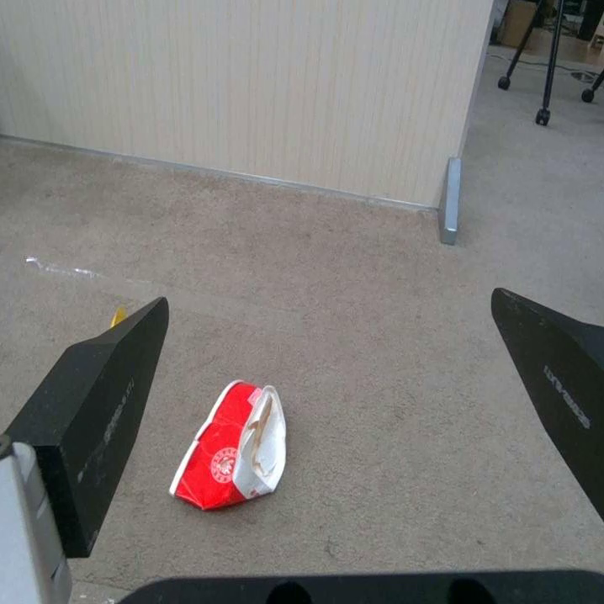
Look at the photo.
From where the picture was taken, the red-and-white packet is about 48.3 centimetres away.
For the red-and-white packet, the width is 11.0 centimetres.
